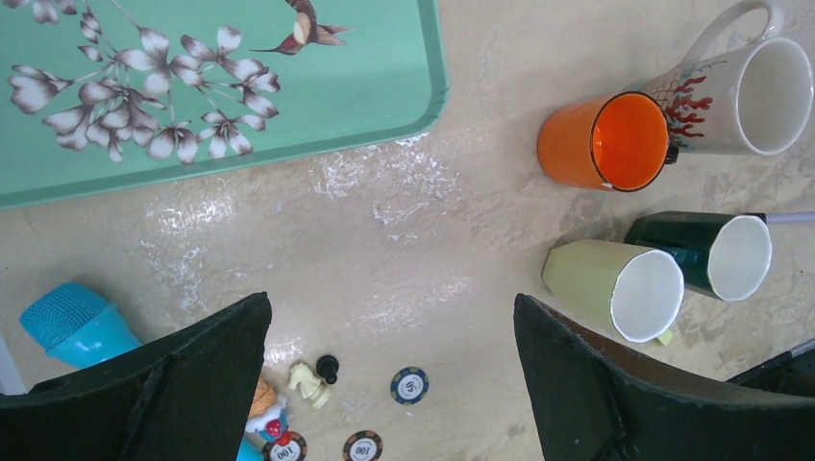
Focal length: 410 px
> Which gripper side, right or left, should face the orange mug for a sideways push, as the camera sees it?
right
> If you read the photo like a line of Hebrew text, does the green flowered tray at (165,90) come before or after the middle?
after
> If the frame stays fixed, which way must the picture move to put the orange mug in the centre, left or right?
left
